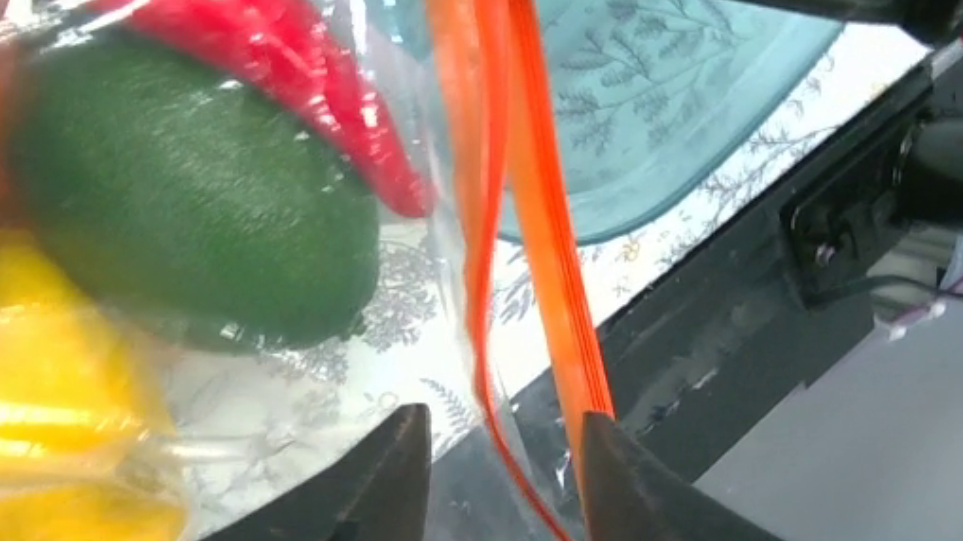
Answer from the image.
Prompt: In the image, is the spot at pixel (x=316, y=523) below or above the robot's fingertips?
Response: below

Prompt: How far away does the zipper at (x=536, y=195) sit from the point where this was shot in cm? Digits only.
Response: 15.0

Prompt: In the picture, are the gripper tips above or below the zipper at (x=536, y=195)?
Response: below

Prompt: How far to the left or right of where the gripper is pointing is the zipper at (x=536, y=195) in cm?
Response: 0.7 right

